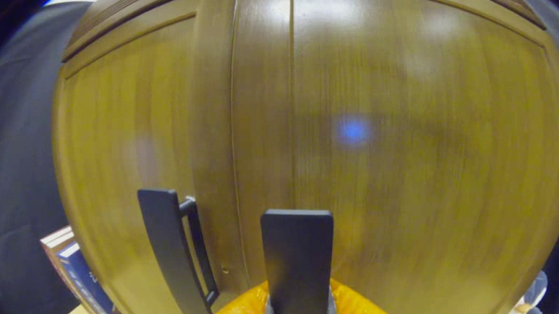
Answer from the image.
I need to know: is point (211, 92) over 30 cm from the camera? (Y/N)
N.

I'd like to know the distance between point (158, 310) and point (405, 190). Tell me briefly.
The Euclidean distance from point (158, 310) to point (405, 190) measures 29.2 cm.

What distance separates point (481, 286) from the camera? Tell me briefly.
From the lens, point (481, 286) is about 10.0 cm away.

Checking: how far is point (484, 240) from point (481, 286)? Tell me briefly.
The distance separating point (484, 240) and point (481, 286) is roughly 5.8 cm.

